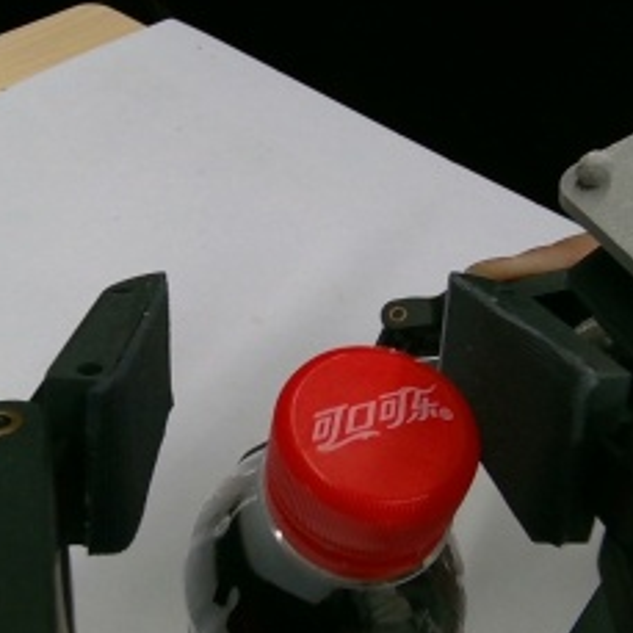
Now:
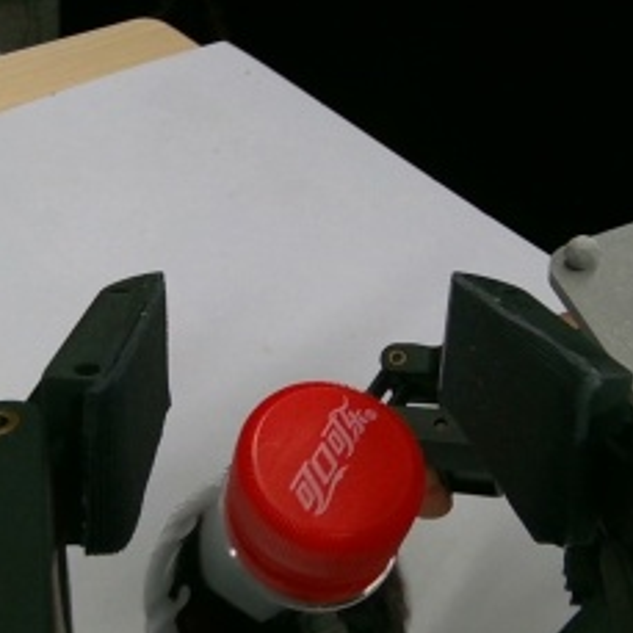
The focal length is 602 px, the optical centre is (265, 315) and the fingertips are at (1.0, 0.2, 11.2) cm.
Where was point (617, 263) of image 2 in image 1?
[632, 174]
